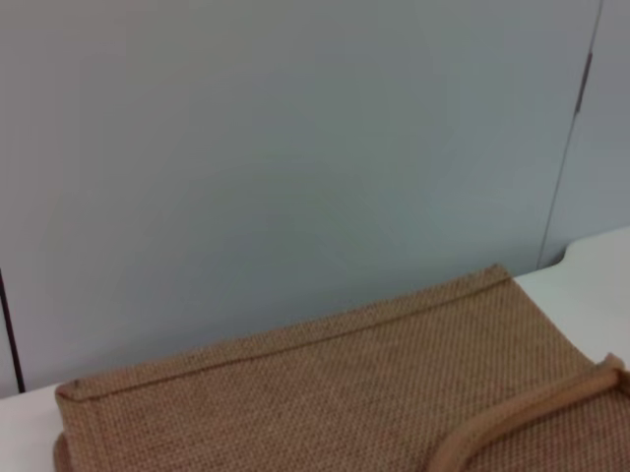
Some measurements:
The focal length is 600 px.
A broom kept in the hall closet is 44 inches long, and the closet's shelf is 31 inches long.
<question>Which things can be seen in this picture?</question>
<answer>A brown woven fabric item with a handle, a white surface and grey panels behind it.</answer>
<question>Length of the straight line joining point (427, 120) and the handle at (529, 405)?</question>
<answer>7.2 inches</answer>
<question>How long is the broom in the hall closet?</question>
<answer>44 inches</answer>
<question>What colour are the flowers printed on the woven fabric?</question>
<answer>There are no flowers; it's plain brown</answer>
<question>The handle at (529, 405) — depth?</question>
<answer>13.4 inches</answer>
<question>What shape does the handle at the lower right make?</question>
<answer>A curved arc</answer>
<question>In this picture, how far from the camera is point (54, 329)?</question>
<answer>12.8 inches</answer>
